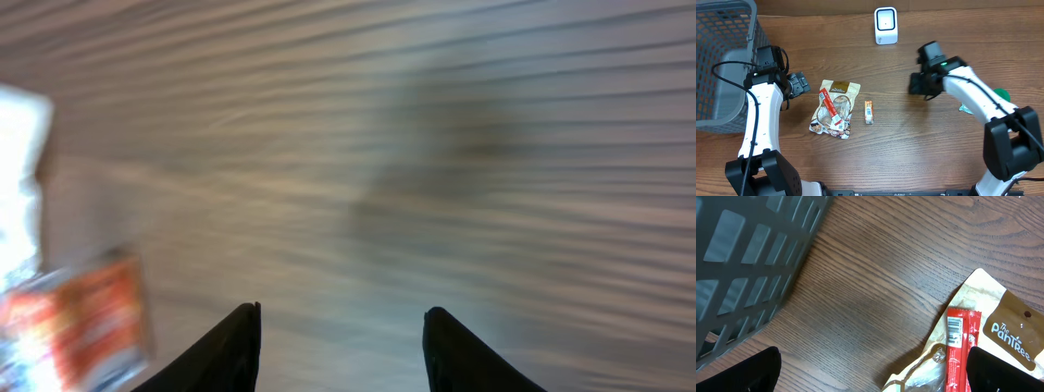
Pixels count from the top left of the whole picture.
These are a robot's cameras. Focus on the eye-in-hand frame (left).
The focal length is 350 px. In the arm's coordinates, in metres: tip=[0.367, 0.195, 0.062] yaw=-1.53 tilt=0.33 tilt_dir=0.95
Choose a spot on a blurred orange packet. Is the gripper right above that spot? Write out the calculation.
Blurred orange packet: pixel (75, 316)
Spot straight below the gripper: (385, 239)
Gap right in the image ≈ -0.148 m
Gap up in the image ≈ -0.043 m
Image right, in the arm's axes = (cos(yaw), sin(yaw)) = (cos(-1.53), sin(-1.53)) = (0.041, -0.999)
Image up, in the arm's axes = (-sin(yaw), cos(yaw)) = (0.999, 0.041)
Move = gap right · image right + gap up · image up = -0.148 · (0.041, -0.999) + (-0.043) · (0.999, 0.041) = (-0.049, 0.146) m
Goal = tip + move = (0.367, 0.195) + (-0.049, 0.146) = (0.318, 0.341) m
Distance to move = √((-0.049)² + 0.146²) = 0.154 m
Lined up (within 0.02 m)? 0.154 ≥ 0.02, so no
